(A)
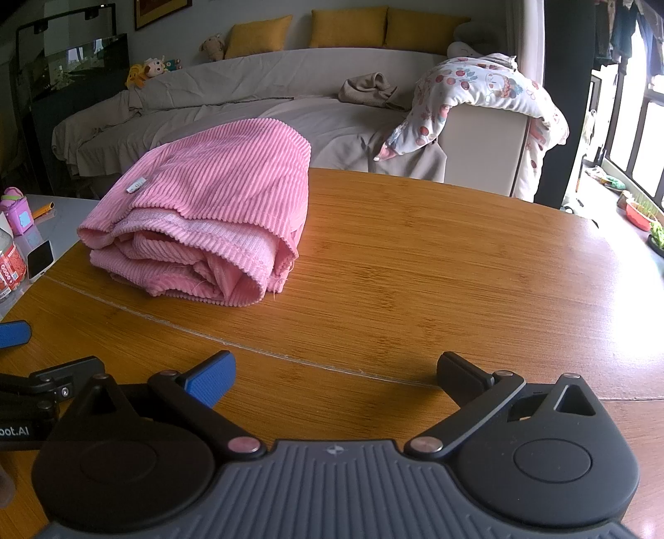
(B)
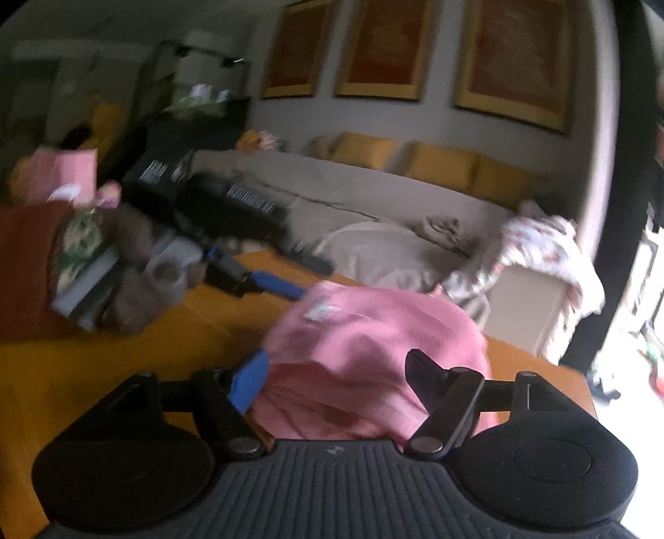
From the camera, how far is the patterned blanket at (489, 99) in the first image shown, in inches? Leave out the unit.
22.3

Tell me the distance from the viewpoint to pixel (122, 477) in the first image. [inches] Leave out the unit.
1.6

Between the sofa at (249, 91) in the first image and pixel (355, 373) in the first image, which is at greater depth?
sofa at (249, 91) in the first image

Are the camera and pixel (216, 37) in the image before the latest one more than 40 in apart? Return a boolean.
True

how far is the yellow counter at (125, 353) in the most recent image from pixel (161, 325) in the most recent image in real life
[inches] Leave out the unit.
2.3

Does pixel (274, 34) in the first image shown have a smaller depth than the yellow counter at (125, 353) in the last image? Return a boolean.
False

